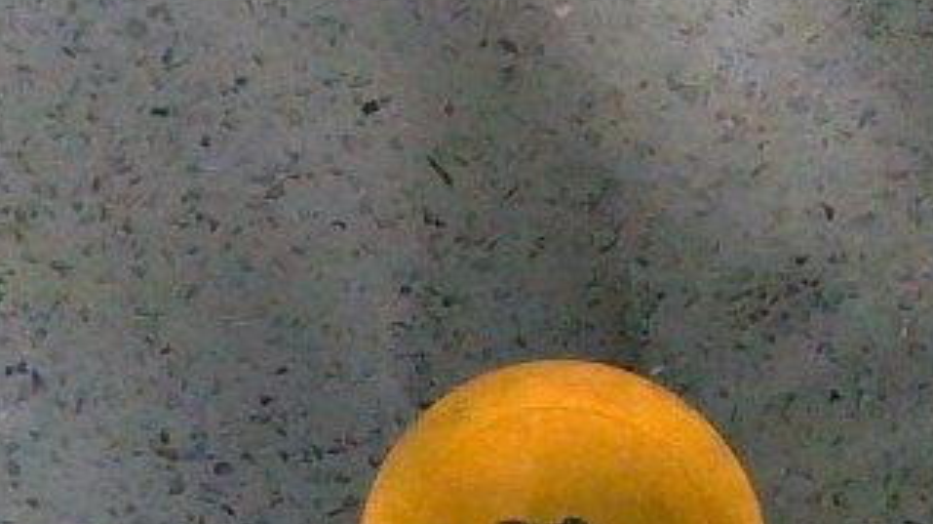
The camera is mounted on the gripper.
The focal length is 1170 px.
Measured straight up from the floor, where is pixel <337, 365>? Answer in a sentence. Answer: Measured up from the floor, pixel <337, 365> is at 0 mm.
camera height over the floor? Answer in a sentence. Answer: The lens's height over the floor is 180 mm.
